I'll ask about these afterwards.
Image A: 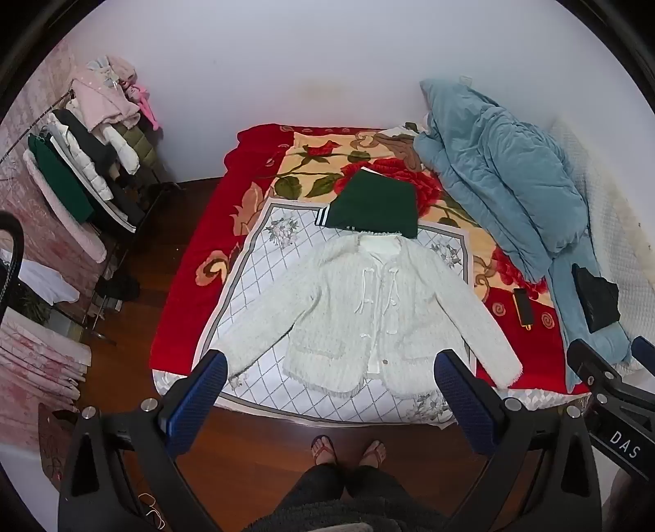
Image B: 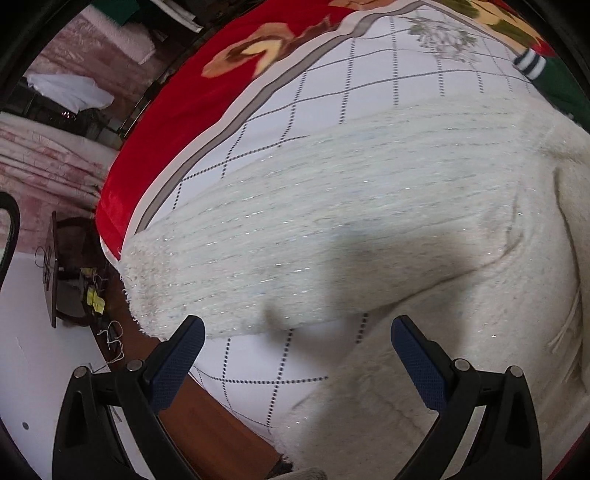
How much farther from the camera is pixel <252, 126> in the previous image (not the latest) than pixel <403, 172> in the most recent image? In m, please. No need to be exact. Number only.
1.18

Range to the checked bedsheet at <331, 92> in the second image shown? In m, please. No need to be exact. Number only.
0.20

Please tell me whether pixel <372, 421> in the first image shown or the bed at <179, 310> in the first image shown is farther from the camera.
bed at <179, 310> in the first image shown

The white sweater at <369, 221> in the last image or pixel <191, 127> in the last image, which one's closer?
white sweater at <369, 221> in the last image

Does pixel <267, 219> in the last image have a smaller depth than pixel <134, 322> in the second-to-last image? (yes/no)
Yes

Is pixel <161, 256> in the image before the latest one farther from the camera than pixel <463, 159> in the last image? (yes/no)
Yes

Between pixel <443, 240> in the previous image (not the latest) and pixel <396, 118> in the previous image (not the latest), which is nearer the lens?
pixel <443, 240> in the previous image (not the latest)

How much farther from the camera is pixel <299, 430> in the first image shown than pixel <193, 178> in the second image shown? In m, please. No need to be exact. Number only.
0.74

